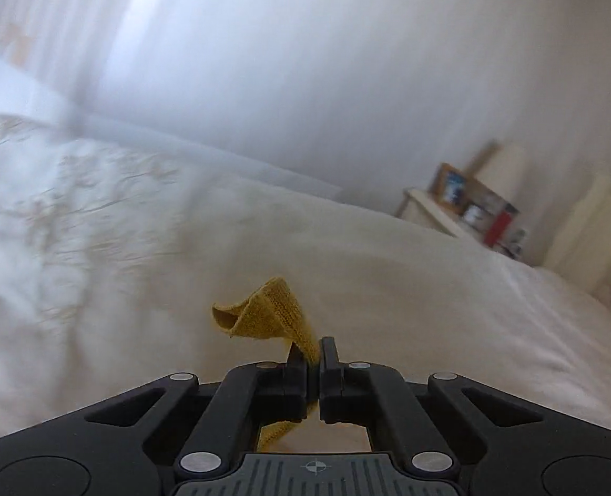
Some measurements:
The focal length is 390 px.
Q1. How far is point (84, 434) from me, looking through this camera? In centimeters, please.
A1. 6.2 cm

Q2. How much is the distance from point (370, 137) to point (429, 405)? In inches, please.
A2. 55.8 in

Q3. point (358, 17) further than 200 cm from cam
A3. nope

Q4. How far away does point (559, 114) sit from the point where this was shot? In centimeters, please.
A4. 142.8 cm

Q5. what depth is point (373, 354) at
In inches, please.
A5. 16.6 in

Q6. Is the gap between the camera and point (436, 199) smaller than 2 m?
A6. yep

